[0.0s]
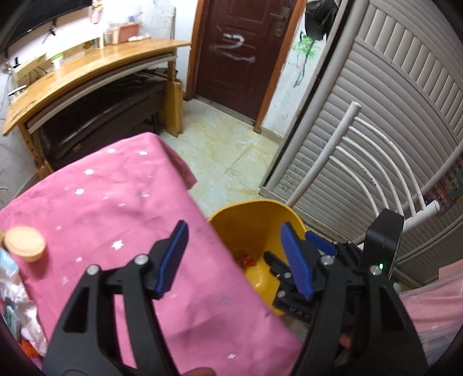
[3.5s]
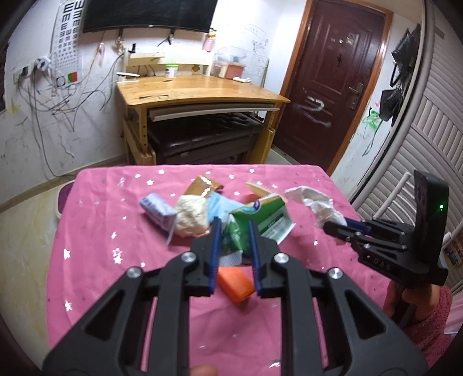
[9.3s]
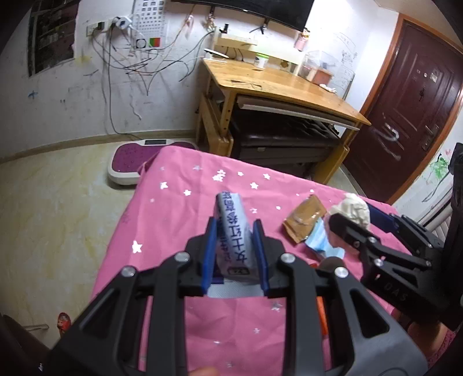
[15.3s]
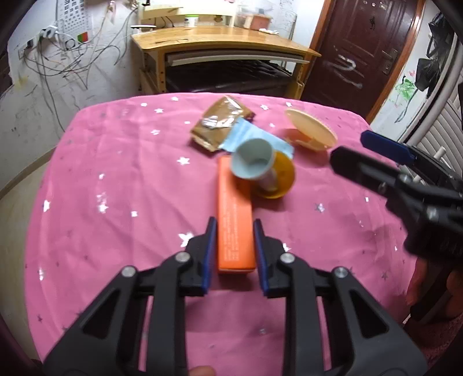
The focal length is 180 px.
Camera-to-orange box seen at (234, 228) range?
about 11.4cm
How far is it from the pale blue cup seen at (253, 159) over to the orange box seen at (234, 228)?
about 5.5cm
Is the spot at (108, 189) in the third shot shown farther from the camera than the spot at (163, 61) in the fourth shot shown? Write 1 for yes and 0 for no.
1
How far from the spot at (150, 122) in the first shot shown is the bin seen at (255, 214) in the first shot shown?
about 131.1cm
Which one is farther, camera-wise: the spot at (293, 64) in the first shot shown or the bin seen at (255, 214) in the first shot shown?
the spot at (293, 64) in the first shot shown
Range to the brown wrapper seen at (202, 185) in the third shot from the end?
about 27.5cm
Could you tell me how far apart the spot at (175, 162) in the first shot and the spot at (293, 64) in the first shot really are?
about 120.9cm
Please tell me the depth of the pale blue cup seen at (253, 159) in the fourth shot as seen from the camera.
about 13.7cm
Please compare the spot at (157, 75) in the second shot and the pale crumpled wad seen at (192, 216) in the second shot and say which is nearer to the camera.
the pale crumpled wad seen at (192, 216) in the second shot
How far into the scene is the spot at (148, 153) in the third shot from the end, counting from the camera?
about 82.9cm
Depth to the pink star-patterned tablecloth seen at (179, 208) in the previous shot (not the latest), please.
about 22.0cm
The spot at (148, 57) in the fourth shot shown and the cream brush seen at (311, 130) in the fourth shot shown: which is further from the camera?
the spot at (148, 57) in the fourth shot shown
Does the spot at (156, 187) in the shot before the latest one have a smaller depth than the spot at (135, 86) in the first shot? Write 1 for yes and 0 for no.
1
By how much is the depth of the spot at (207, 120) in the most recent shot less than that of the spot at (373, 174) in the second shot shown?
60.9cm
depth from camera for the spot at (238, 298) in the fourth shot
about 10.7cm
